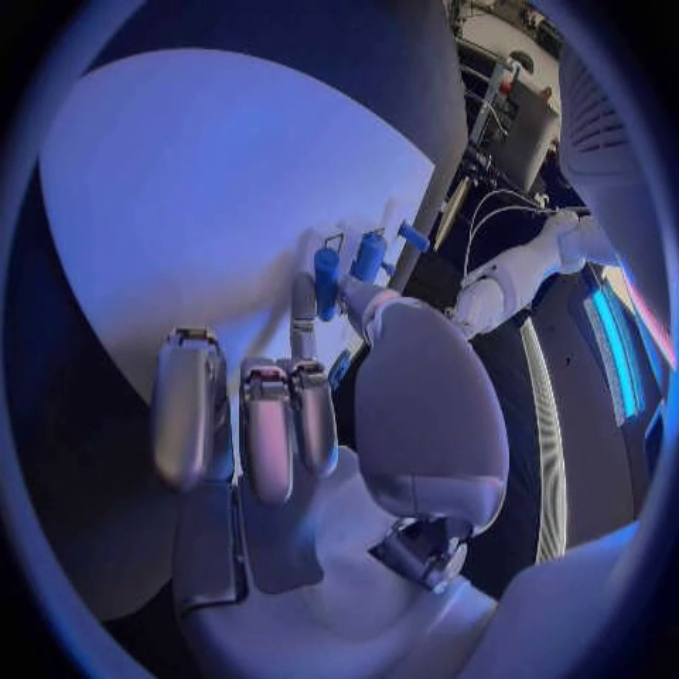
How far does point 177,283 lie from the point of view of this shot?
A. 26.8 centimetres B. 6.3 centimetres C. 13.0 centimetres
B

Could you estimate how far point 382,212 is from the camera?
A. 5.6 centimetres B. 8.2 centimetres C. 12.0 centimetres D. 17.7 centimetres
D

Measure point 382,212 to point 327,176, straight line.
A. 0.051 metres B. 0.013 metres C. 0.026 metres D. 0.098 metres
D

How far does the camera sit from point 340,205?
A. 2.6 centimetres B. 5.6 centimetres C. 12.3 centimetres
C

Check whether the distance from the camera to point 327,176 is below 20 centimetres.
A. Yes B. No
A

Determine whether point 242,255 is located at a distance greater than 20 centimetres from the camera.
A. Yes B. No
B

